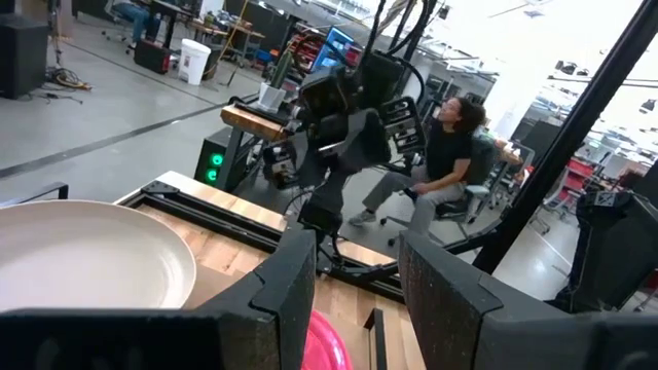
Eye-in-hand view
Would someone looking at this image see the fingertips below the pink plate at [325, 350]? no
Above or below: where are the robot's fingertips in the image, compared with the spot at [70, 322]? above
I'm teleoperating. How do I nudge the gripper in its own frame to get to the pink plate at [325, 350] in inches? 0.7 inches to the left, 8.7 inches down and 6.6 inches forward
